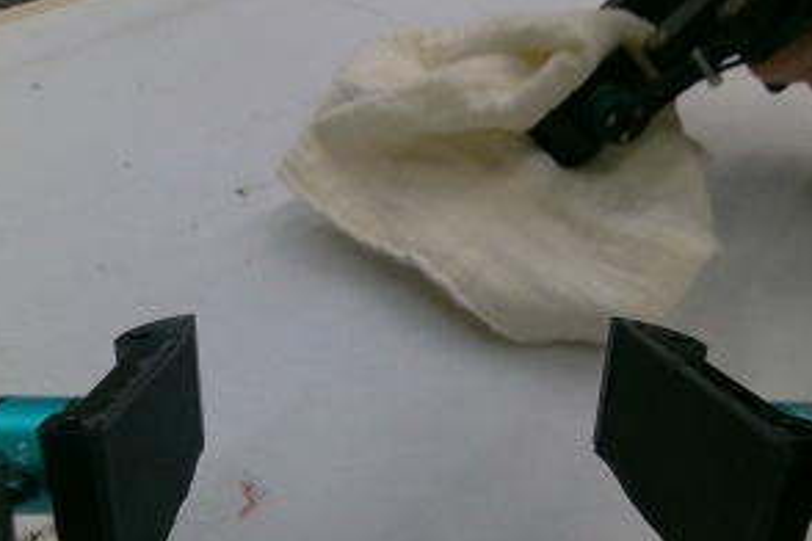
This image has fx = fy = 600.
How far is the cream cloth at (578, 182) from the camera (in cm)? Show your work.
Real span ~ 14.8 cm
Edge pixels: (368, 45), (703, 263)
Apparent span = sqrt((703 - 368)**2 + (263 - 45)**2) = 400 px
Distance = focal length * real span / apparent span = 600 * 14.8 / 400 = 22.2 cm
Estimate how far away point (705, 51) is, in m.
0.196
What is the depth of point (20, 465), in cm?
7.7
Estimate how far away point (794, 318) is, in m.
0.208
